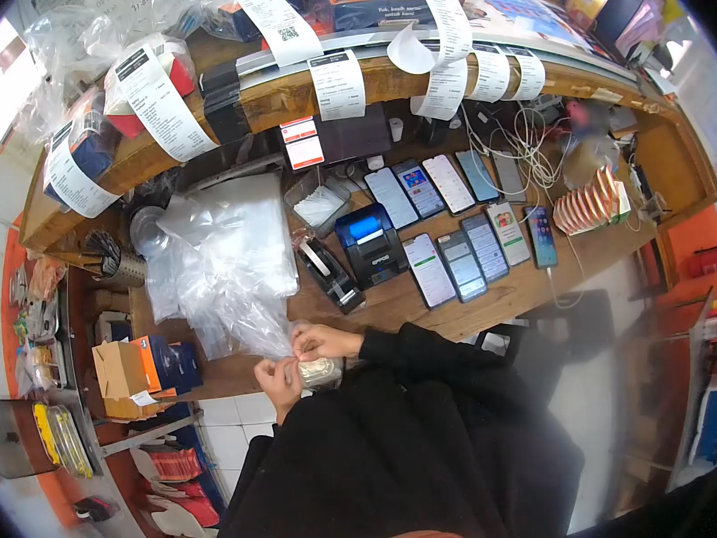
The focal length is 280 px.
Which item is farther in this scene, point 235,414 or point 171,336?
point 235,414

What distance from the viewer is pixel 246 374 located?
21.96 inches

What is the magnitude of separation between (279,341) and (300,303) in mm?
146

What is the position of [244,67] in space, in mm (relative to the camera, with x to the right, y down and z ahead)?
(-132, -236, 239)

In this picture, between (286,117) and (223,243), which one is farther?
(223,243)

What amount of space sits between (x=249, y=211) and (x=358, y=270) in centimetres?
29.0

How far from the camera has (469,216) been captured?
632 mm

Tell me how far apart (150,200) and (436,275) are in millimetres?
769

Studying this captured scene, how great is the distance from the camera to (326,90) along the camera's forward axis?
26.3 centimetres

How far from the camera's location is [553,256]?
0.605m

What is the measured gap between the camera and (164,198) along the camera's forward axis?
1.942 ft

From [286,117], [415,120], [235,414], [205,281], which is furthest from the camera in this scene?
[235,414]

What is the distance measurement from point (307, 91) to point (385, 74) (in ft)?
0.318

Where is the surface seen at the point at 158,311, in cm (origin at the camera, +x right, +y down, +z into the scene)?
(-52.6, 11.6, 58.4)

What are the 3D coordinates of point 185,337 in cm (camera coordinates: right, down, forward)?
(-42.6, 17.4, 57.4)

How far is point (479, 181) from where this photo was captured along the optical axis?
645 mm

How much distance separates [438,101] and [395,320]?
42.4cm

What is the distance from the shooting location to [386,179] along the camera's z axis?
2.140ft

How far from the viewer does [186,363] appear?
0.514m

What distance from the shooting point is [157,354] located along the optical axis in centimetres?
44.6

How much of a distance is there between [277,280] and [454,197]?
18.10 inches

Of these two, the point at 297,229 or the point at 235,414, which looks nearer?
the point at 297,229

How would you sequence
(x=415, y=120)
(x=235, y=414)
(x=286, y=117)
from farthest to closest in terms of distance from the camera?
1. (x=235, y=414)
2. (x=415, y=120)
3. (x=286, y=117)
